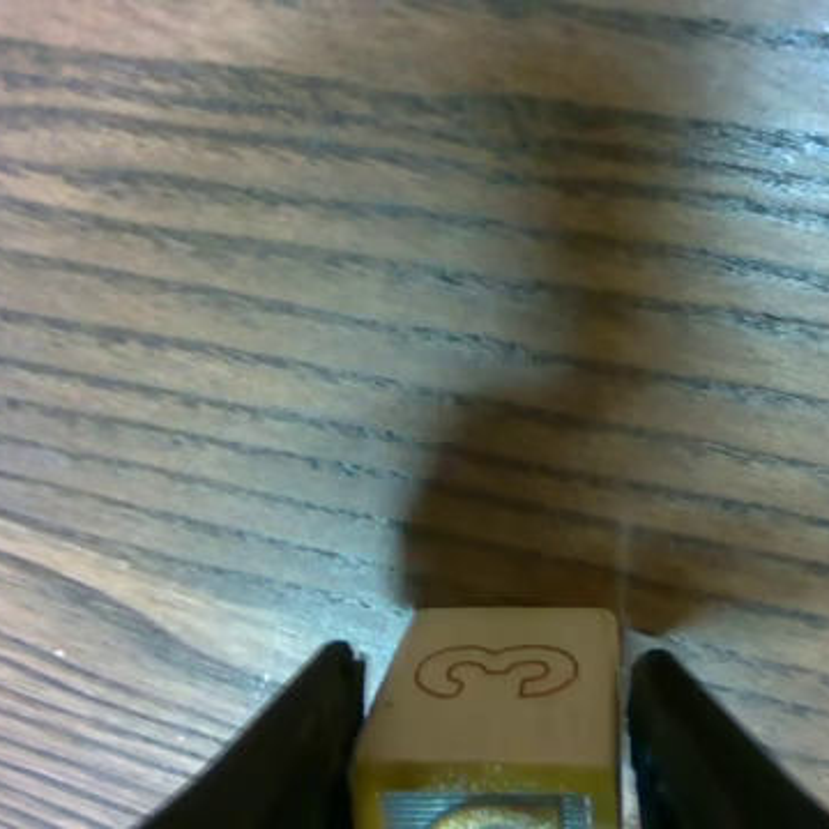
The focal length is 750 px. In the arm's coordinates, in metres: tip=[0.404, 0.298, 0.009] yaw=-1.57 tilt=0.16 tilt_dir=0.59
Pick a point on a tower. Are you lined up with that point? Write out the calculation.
Tower: at (489, 694)
Going straight down, the gripper lands at: (514, 685)
Gap right in the picture: about -0.002 m
Gap up in the picture: about 0.005 m
Picture right, in the arm's axes = (cos(yaw), sin(yaw)) = (cos(-1.57), sin(-1.57)) = (0.001, -1.000)
Picture up, in the arm's axes = (-sin(yaw), cos(yaw)) = (1.000, 0.001)
Move = gap right * picture right + gap up * picture up = -0.002 * (0.001, -1.000) + 0.005 * (1.000, 0.001) = (0.005, 0.002) m
New position = tip + move = (0.404, 0.298) + (0.005, 0.002) = (0.409, 0.300) m
Distance to move = sqrt(0.005^2 + 0.002^2) = 0.005 m
Lined up (within 0.02 m)? 0.005 < 0.02, so yes
